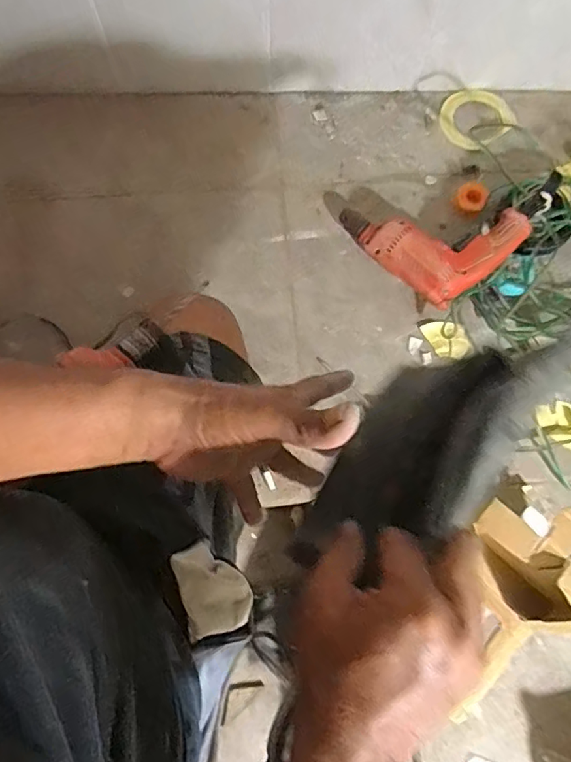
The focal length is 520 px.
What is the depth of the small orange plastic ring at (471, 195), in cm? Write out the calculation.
Edges: (454, 197), (488, 197)
Real size: about 5.5 cm
Size in the image = 488 - 454 = 34 px
Distance = focal length * real size / size in the image = 520 * 5.5 / 34 = 84.1 cm
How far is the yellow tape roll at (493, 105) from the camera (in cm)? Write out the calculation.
Edges: (446, 139), (503, 98)
Real size: about 12.0 cm
Size in the image = sqrt((503 - 446)^2 + (139 - 98)^2) = 70 px
Distance = focal length * real size / size in the image = 520 * 12.0 / 70 = 89.1 cm
